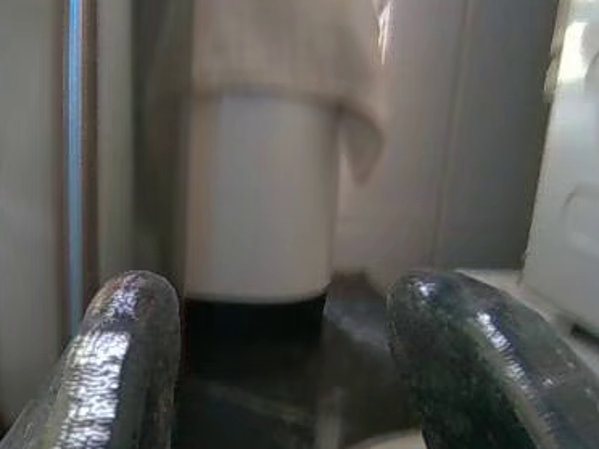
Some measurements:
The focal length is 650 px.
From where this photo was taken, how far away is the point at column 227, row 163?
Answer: around 41.9 cm
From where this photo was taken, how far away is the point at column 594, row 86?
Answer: around 42.2 cm
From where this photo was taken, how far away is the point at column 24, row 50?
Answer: around 25.9 cm
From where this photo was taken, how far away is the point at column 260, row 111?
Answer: around 41.6 cm
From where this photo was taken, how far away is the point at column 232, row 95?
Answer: around 40.9 cm
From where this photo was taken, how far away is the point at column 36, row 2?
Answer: around 25.6 cm
